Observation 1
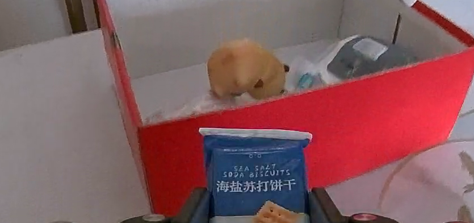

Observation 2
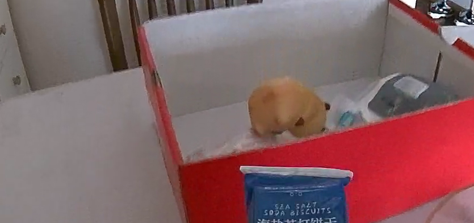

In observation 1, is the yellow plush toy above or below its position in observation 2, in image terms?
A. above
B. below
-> A. above
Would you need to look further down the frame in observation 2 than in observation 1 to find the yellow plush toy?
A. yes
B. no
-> A. yes
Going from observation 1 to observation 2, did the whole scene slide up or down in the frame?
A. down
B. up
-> A. down
